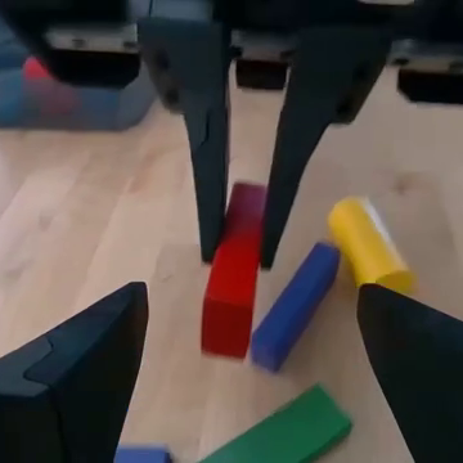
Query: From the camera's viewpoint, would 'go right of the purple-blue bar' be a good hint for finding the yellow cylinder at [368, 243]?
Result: Yes
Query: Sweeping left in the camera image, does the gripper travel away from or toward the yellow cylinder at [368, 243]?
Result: Away from
